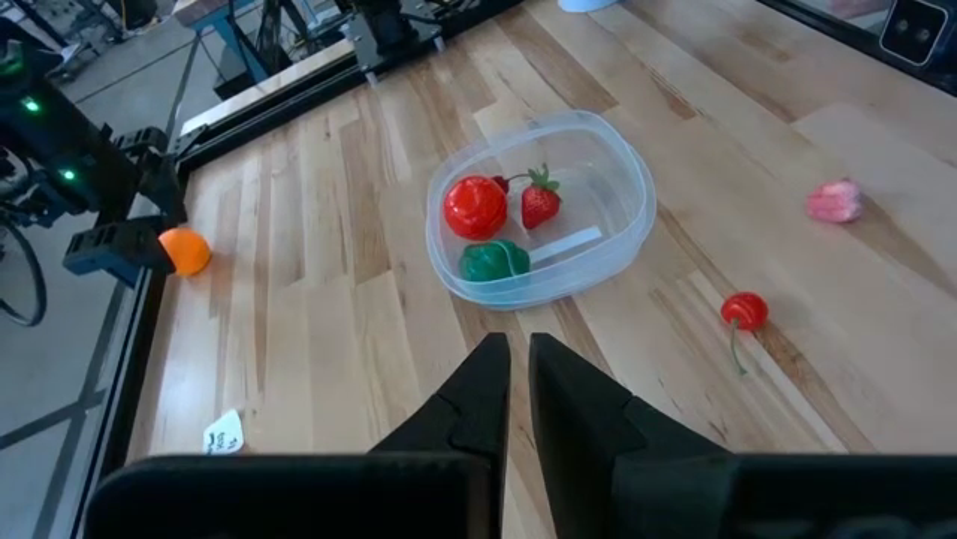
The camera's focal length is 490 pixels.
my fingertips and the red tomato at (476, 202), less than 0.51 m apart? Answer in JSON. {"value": true}
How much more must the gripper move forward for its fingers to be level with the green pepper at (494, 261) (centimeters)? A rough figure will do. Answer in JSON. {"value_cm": 24}
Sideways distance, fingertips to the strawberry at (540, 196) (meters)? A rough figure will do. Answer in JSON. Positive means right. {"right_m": 0.04}
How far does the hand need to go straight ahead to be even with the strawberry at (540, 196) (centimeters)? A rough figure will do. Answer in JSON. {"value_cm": 30}
